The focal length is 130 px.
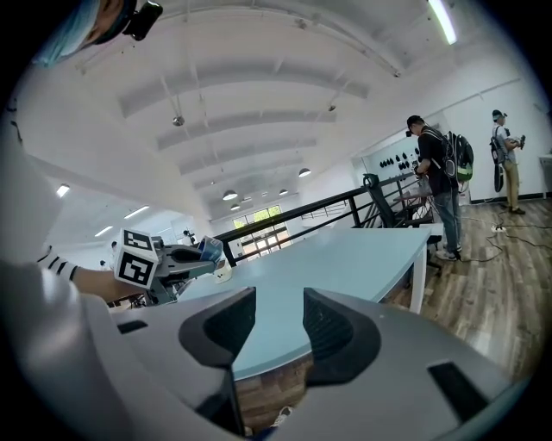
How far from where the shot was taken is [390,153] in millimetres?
3932

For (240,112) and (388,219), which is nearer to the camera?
(388,219)

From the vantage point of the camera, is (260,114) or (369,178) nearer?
(369,178)

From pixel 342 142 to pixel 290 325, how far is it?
18.619 feet

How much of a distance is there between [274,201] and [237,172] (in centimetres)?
244.9

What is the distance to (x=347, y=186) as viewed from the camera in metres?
4.906

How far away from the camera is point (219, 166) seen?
4355 mm

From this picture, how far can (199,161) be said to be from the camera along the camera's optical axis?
371.3 centimetres

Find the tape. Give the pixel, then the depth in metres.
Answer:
[209, 249], 0.296 metres

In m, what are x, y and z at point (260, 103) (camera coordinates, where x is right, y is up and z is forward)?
(-0.428, 3.002, 2.593)

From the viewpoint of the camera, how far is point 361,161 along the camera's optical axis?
495.5 centimetres

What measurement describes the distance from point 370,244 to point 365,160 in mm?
6418

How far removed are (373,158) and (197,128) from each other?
665.5cm

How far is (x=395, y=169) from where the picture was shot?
401.9 cm

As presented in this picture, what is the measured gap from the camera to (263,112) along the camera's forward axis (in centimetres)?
292.3

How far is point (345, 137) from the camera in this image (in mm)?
3982

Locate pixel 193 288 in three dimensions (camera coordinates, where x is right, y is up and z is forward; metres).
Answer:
(-0.534, -0.419, 0.691)

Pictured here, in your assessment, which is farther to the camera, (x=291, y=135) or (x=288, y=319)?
(x=291, y=135)
